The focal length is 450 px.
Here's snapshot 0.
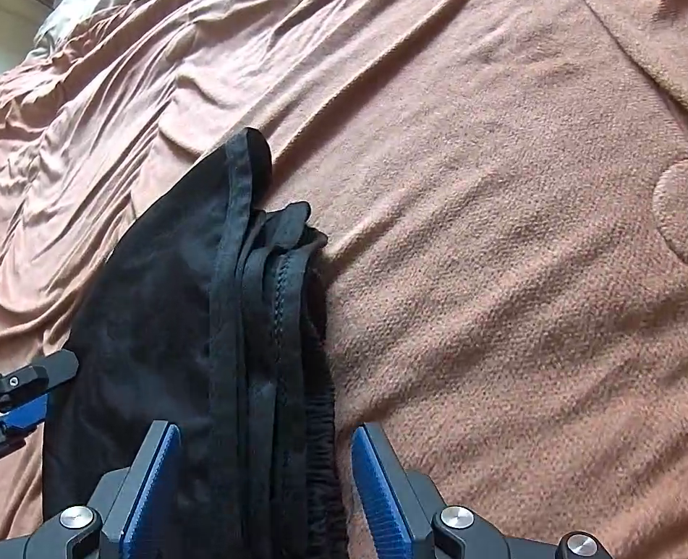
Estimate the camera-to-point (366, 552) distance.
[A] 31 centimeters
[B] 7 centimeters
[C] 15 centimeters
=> [C]
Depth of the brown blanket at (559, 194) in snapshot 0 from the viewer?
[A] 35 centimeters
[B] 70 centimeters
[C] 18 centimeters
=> [C]
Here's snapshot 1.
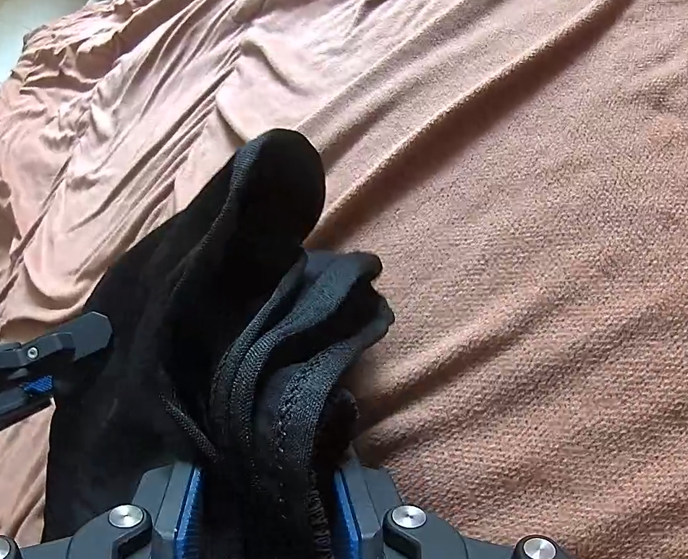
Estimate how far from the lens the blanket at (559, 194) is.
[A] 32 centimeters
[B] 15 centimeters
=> [B]
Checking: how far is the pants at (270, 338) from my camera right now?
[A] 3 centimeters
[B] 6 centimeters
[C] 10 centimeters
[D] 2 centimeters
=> [C]
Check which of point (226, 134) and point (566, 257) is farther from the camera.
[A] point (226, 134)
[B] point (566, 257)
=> [A]
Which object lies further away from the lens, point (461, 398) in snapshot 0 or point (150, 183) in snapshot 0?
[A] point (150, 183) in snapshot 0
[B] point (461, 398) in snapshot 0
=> [A]
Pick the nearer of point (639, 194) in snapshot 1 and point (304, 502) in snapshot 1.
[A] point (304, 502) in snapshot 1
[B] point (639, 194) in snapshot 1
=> [A]
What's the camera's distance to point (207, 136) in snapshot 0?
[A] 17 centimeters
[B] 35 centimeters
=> [B]
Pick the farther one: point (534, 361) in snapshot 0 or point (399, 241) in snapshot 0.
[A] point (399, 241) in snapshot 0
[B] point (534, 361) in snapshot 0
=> [A]
